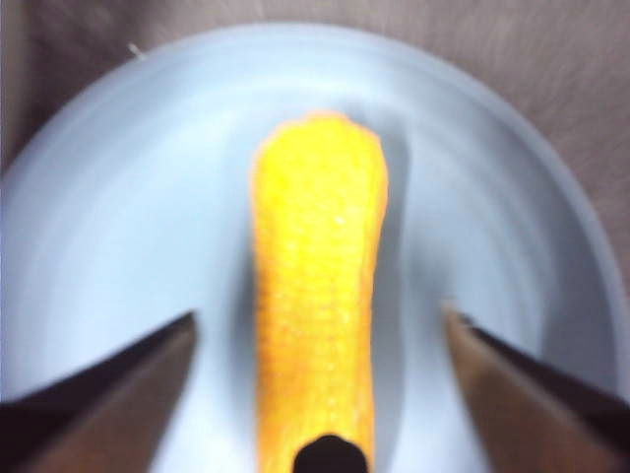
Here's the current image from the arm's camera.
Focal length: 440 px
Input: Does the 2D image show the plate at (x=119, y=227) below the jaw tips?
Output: No.
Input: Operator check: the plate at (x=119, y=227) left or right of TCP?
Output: Looks like left.
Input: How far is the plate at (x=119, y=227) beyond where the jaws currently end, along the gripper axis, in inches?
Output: The plate at (x=119, y=227): 1.4in.
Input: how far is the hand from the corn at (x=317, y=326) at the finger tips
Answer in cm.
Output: Around 1.8cm to the corn at (x=317, y=326).
